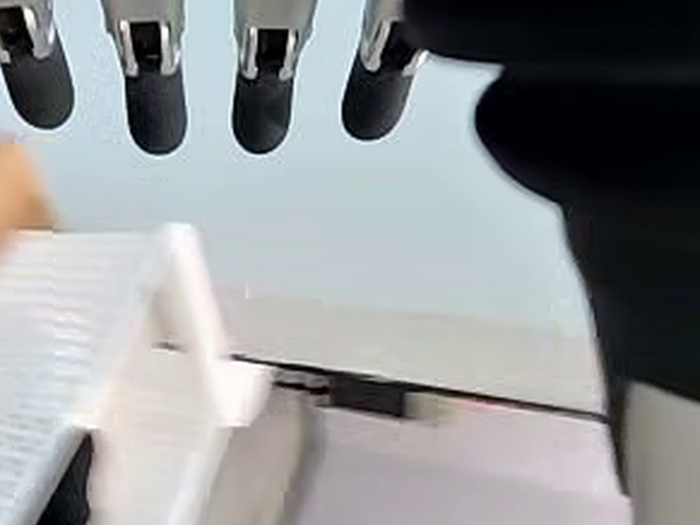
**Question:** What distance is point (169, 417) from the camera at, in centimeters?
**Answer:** The camera is 62.0 centimeters from point (169, 417).

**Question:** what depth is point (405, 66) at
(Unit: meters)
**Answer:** Point (405, 66) sits about 0.159 meters away.

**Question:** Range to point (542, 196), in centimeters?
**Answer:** Around 7.5 centimeters.

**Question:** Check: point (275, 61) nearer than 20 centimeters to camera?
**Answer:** yes

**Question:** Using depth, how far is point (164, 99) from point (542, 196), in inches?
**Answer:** Roughly 4.4 inches.

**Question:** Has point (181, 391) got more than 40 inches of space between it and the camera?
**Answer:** no

